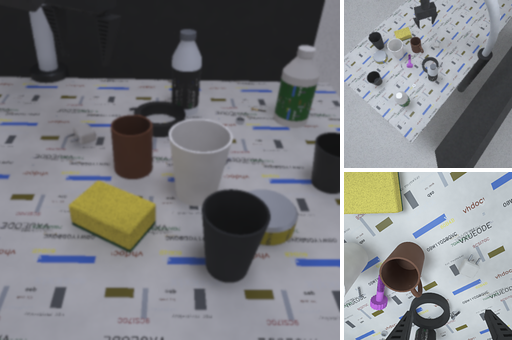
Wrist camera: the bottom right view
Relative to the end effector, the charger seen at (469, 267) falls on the right.
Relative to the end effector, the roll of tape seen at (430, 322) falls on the left.
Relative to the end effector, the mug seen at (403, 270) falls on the left.
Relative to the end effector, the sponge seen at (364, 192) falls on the left.
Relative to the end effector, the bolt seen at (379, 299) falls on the left.
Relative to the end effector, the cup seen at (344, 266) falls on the left.
